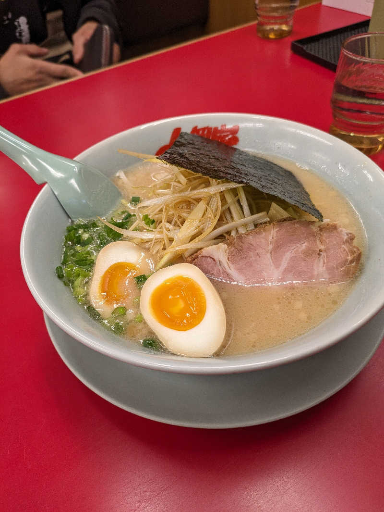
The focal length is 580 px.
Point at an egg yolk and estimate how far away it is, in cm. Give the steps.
Location: (178, 303)
Edge pixels: (151, 293), (205, 313)
Size in the image = sqrt((205 - 151)^2 + (313 - 293)^2) = 58 px
True size: about 3.1 cm
Distance = focal length * true size / size in the image = 580 * 3.1 / 58 = 31.0 cm
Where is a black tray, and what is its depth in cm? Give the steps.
Location: (327, 44)
Edge pixels: (298, 54), (368, 25)
Size in the image = sqrt((368 - 298)^2 + (54 - 25)^2) = 76 px
True size: about 7.8 cm
Distance = focal length * true size / size in the image = 580 * 7.8 / 76 = 59.5 cm
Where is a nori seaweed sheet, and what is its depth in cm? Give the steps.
Location: (237, 168)
Edge pixels: (173, 145), (321, 216)
Size in the image = sqrt((321 - 173)^2 + (216 - 145)^2) = 164 px
True size: about 10.3 cm
Distance = focal length * true size / size in the image = 580 * 10.3 / 164 = 36.4 cm
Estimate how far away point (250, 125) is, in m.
0.430
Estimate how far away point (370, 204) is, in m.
0.356
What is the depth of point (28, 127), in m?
0.529
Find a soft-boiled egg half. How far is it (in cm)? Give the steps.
Location: (184, 310)
Edge pixels: (158, 270), (211, 354)
Size in the image = sqrt((211 - 158)^2 + (354 - 270)^2) = 99 px
True size: about 5.3 cm
Distance = focal length * true size / size in the image = 580 * 5.3 / 99 = 31.1 cm
